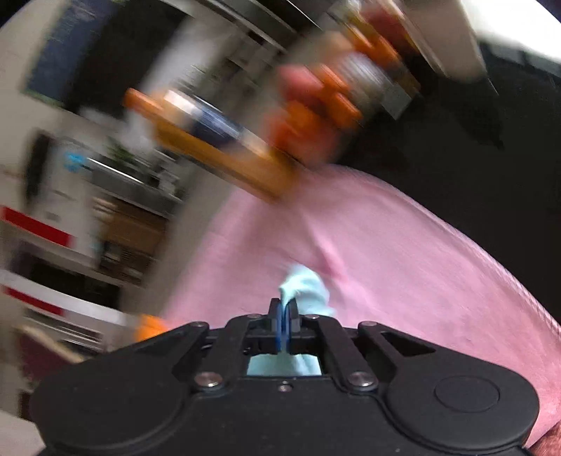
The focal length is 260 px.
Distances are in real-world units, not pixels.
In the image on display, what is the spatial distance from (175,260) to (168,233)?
461 millimetres

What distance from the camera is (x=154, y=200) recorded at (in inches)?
84.53

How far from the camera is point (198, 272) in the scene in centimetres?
59.8

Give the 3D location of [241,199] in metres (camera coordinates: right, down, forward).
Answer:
(-0.097, -0.093, 0.553)

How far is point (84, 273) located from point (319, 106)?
4276 millimetres

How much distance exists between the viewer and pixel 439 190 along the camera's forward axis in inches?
9.47

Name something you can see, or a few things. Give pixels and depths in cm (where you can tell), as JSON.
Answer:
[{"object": "orange juice bottle", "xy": [210, 147], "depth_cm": 33.6}, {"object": "teal garment", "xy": [305, 287]}, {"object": "pink blanket", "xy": [403, 263], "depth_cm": 25.0}]

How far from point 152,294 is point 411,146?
245.7 cm

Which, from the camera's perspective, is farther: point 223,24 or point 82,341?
point 82,341

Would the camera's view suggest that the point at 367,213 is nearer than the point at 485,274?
No

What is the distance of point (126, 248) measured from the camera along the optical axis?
215.3 centimetres

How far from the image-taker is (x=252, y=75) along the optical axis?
1928mm

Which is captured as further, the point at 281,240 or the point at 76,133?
the point at 76,133

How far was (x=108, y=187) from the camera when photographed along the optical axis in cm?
188.1

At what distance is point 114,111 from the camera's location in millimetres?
1676

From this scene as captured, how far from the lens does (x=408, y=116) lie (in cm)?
29.8

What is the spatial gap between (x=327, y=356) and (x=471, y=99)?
0.343 metres

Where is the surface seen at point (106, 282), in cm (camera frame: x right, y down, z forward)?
(-293.0, 66.0, 348.8)
